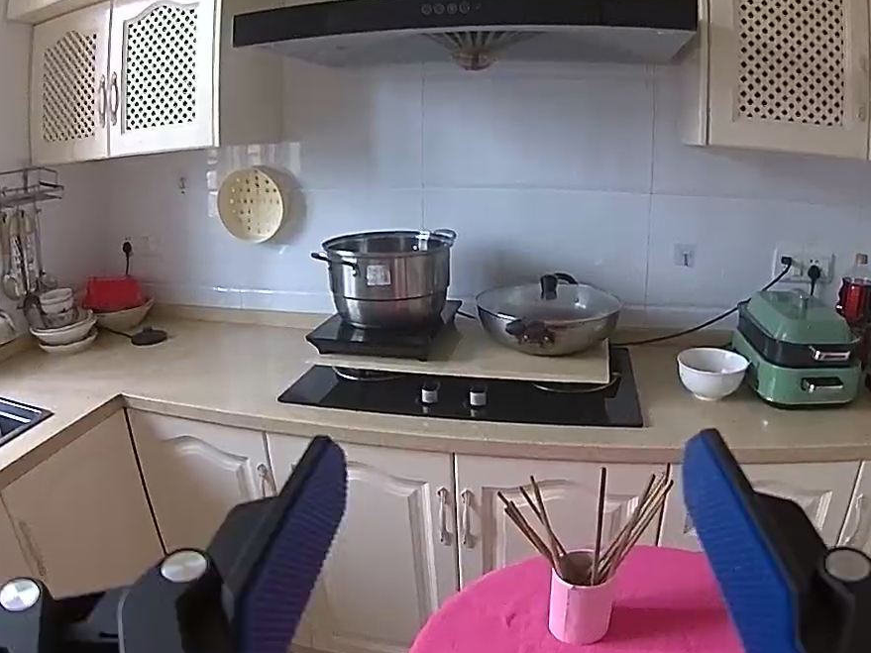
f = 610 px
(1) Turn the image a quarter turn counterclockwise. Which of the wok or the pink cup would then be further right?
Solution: The pink cup
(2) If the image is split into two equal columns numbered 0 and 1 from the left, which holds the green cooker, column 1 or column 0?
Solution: Column 1
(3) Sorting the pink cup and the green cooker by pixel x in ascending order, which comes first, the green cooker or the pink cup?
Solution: The pink cup
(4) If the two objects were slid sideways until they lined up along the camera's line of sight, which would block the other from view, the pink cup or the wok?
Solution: The pink cup
